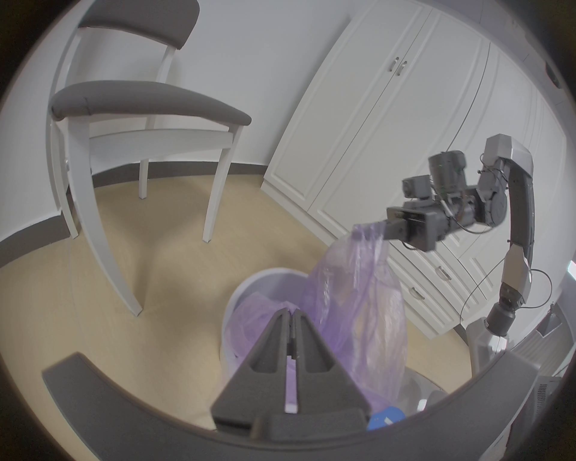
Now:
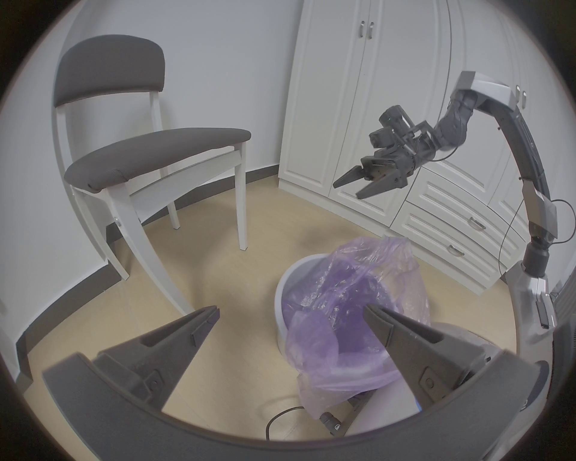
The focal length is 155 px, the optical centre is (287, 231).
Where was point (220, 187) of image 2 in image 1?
[202, 169]
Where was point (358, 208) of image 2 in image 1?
[333, 230]
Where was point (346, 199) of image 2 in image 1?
[324, 219]
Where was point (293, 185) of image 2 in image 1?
[276, 190]
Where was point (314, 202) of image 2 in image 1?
[291, 213]
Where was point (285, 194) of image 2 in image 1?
[265, 196]
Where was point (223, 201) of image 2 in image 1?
[200, 185]
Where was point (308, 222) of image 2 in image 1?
[280, 231]
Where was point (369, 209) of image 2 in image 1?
[343, 234]
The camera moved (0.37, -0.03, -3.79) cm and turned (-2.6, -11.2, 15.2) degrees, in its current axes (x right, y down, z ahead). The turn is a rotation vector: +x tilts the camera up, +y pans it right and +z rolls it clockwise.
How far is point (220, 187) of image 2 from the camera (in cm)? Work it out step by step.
Same point in image 1: (202, 169)
Lens distortion: too large to triangulate
Depth by eye: about 96.0 cm
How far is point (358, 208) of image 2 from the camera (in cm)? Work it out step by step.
Same point in image 1: (333, 230)
Lens distortion: small
With the camera's turn undone = (333, 230) rotated by (2.6, 11.2, -15.2) degrees = (365, 205)
Shift in x = 365 - 358 = 7 px, too small to triangulate
Depth by eye: about 83.0 cm
